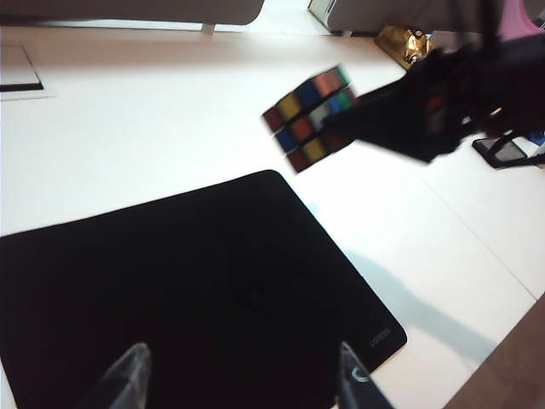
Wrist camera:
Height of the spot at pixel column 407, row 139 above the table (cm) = 24.7
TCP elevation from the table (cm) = 27.1
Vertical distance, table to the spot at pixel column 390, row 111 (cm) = 25.1
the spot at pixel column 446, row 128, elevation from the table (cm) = 26.8
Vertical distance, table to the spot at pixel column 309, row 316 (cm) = 0.0
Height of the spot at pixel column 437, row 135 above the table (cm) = 26.2
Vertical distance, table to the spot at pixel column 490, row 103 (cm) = 28.3
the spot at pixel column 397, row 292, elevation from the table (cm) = 0.0
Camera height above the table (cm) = 36.4
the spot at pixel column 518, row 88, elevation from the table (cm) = 29.8
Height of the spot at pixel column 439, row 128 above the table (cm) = 26.6
